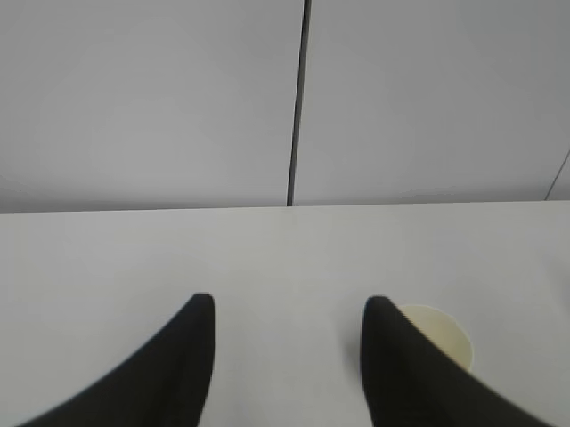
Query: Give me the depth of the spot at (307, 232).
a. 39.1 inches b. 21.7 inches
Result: b
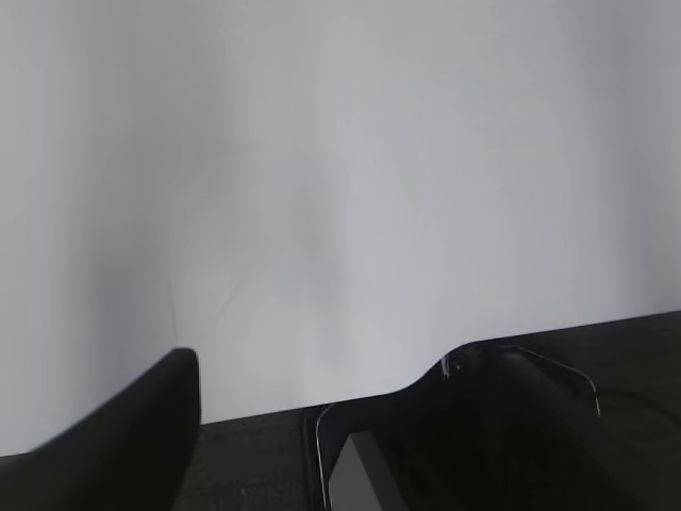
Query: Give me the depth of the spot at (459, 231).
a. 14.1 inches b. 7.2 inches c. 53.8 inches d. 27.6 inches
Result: a
